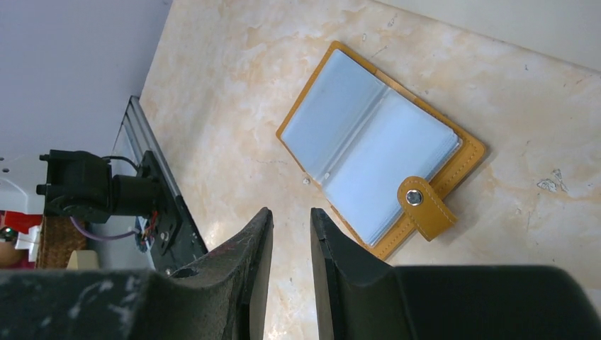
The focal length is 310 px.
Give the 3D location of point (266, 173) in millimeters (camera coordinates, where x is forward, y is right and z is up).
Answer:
(318, -36, -1)

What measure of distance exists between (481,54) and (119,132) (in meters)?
0.747

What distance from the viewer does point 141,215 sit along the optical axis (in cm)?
47.6

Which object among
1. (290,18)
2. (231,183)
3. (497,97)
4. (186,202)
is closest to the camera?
(497,97)

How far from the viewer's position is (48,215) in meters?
0.385

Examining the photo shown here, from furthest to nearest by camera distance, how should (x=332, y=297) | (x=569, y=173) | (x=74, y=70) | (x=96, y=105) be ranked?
(x=96, y=105), (x=74, y=70), (x=569, y=173), (x=332, y=297)

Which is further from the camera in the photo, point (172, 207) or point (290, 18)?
point (172, 207)

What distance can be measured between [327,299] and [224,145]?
0.324 metres

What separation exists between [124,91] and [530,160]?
736 millimetres

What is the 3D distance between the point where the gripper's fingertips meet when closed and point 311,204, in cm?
12.1

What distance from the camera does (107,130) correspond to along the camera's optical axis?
69.7cm

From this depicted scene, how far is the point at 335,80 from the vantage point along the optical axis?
25.3cm

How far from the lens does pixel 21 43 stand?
53.4 centimetres

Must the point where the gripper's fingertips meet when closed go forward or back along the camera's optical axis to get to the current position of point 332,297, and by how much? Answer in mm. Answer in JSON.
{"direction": "back", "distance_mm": 76}

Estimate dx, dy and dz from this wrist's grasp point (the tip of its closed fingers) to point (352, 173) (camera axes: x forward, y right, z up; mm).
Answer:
(81, 43, 20)

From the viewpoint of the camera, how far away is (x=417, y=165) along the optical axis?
19.4cm

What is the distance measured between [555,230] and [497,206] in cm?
2.7

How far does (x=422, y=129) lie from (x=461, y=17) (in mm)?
77

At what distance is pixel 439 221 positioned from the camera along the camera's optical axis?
176 mm

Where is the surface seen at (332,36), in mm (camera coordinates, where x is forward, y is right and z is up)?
(275, 29, 122)

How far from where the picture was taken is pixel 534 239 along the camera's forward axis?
15.7cm

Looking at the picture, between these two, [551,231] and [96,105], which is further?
[96,105]

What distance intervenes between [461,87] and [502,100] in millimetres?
25

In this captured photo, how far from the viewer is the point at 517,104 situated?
0.169 metres

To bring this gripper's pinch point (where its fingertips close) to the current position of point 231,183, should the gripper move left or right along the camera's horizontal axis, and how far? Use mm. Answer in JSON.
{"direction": "left", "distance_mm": 78}

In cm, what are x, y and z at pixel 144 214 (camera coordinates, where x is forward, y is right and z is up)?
(47.6, -24.4, -6.7)

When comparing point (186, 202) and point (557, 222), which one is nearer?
point (557, 222)
